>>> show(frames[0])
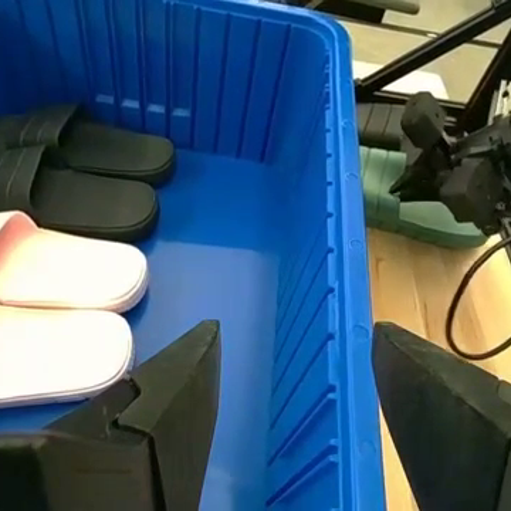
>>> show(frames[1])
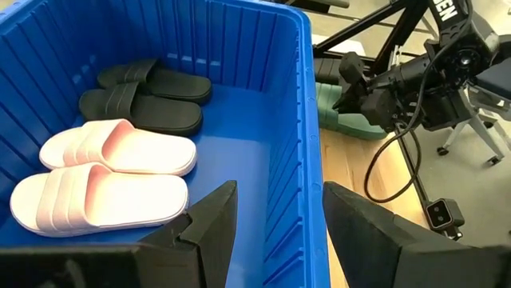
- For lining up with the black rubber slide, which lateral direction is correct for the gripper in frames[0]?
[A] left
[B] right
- A
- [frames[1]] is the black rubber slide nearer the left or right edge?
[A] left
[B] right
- A
